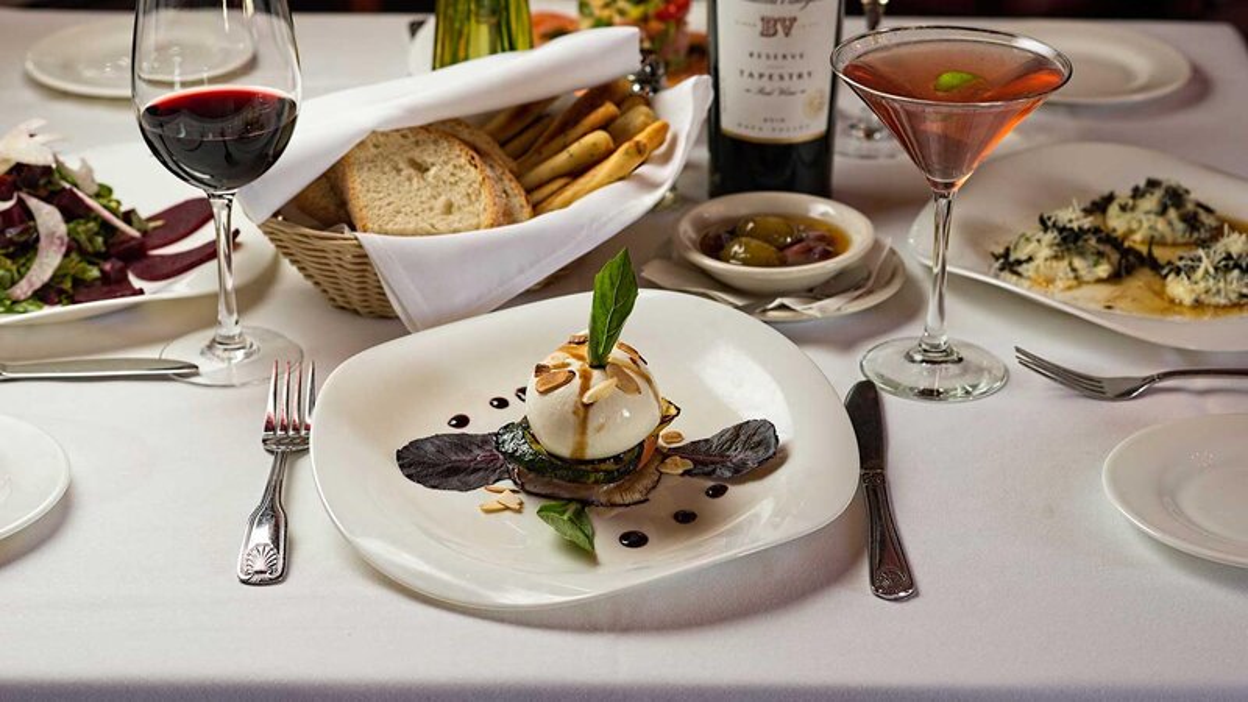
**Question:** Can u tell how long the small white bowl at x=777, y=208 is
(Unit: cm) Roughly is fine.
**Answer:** Estimated 12 centimeters.

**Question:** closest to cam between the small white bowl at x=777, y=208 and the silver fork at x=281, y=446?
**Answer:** That's the silver fork.

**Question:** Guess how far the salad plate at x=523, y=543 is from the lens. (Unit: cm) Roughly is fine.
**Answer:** Maybe 102 centimeters.

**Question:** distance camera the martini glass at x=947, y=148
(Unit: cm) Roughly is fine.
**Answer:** It's about 111 centimeters away.

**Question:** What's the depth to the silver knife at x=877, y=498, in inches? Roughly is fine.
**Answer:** The silver knife at x=877, y=498 sits about 42 inches away.

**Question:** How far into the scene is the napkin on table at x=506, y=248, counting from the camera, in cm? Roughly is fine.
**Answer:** I'd estimate 122 centimeters.

